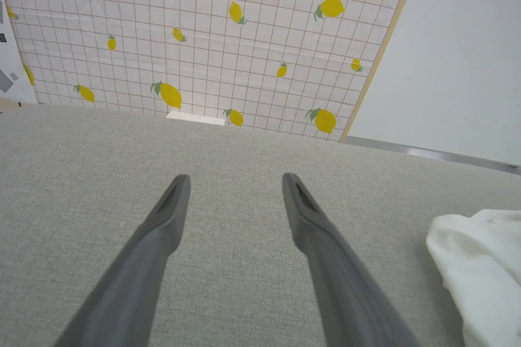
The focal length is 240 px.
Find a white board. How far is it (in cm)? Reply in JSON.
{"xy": [450, 99], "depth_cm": 95.5}
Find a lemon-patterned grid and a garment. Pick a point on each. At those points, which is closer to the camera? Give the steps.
Lemon-patterned grid: pixel (268, 60), depth ≈ 80.3 cm
Garment: pixel (482, 246), depth ≈ 19.1 cm
Depths: 19.1 < 80.3
Closer to the camera: garment
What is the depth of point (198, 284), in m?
0.18
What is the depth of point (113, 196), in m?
0.24
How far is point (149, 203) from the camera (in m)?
0.24
